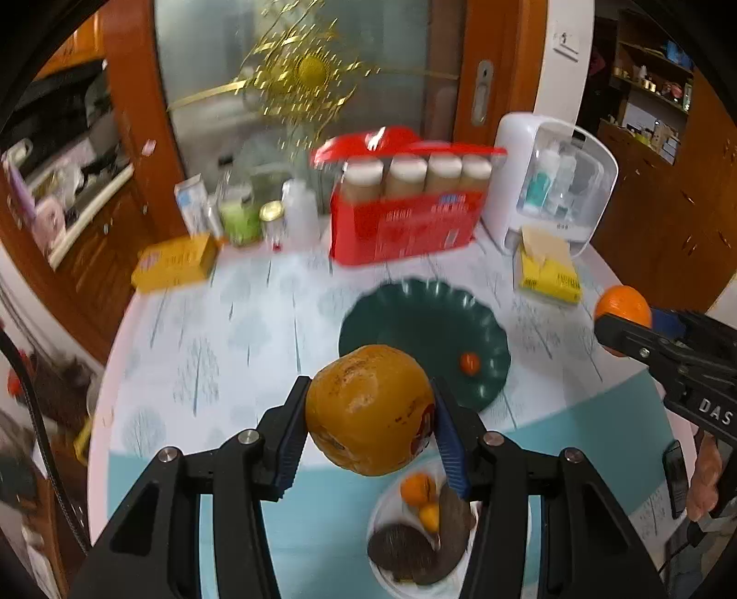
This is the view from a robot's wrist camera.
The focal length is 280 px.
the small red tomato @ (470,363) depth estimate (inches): 14.0
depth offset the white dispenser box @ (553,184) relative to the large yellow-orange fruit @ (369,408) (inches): 14.6
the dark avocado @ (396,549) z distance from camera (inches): 7.7
